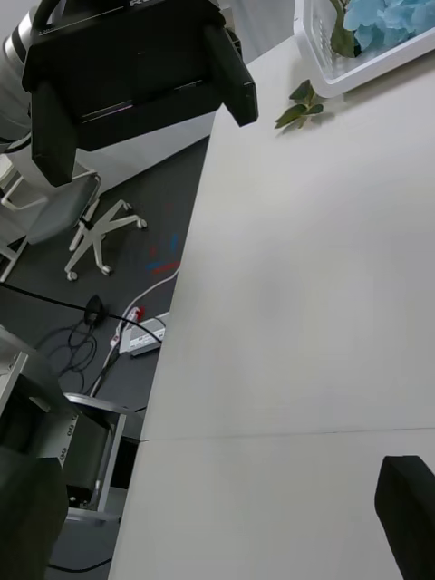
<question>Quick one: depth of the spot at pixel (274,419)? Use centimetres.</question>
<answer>around 32.3 cm</answer>
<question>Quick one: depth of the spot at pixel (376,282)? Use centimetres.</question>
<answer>around 34.2 cm</answer>
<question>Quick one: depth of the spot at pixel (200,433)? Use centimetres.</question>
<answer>around 35.8 cm</answer>
